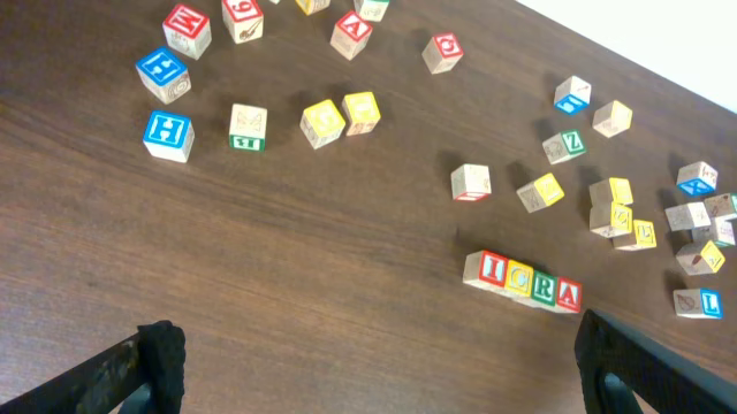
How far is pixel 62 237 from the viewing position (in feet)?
0.962

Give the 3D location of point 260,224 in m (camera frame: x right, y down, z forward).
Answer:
(-0.099, 0.016, 0.341)

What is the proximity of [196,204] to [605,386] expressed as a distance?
324 millimetres

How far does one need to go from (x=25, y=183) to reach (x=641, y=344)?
0.399 metres

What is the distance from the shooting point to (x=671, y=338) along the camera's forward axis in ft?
1.462

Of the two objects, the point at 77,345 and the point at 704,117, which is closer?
the point at 77,345

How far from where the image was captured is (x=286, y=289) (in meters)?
0.333

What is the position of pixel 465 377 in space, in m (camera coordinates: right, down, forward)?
(0.093, 0.164, 0.359)

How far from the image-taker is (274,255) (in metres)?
0.337

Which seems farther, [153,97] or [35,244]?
[153,97]

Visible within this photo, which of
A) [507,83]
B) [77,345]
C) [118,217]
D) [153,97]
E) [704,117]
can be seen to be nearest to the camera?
[77,345]

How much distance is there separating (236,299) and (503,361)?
0.266 meters

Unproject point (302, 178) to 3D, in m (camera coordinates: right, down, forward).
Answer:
(-0.065, -0.028, 0.364)

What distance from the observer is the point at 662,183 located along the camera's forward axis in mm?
515

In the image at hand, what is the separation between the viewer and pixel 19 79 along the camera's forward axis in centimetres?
31.4

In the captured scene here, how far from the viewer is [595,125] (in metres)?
0.499

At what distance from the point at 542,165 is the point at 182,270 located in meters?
0.412

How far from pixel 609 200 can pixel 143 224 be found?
49.4 centimetres

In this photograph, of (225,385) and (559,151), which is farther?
(559,151)

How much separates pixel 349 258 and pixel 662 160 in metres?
0.484

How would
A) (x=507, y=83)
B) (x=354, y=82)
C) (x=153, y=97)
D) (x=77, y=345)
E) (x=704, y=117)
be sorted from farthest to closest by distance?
(x=704, y=117)
(x=507, y=83)
(x=354, y=82)
(x=153, y=97)
(x=77, y=345)

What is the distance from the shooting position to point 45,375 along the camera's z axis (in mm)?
268

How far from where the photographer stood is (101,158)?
316mm
